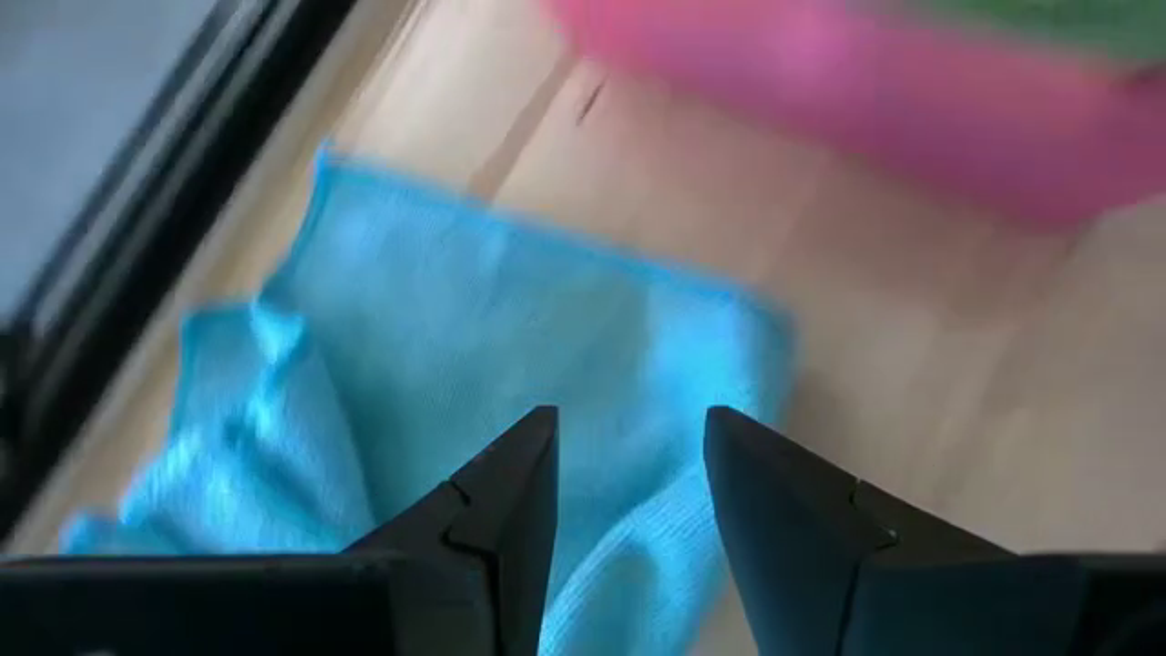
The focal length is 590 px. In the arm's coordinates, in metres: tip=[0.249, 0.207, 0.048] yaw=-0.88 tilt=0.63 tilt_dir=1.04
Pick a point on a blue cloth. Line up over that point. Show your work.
Blue cloth: at (439, 317)
Going straight down, the gripper lands at: (673, 448)
Gap right in the image ≈ -0.070 m
Gap up in the image ≈ 0.041 m
Image right, in the arm's axes = (cos(yaw), sin(yaw)) = (cos(-0.88), sin(-0.88)) = (0.637, -0.771)
Image up, in the arm's axes = (-sin(yaw), cos(yaw)) = (0.771, 0.637)
Move = gap right × image right + gap up × image up = -0.070 × (0.637, -0.771) + 0.041 × (0.771, 0.637) = (-0.013, 0.080) m
Target = tip + move = (0.249, 0.207) + (-0.013, 0.080) = (0.236, 0.287) m
Length of the move = √((-0.013)² + 0.080²) = 0.081 m
Lined up to begin with (within 0.02 m)? 0.081 ≥ 0.02, so no
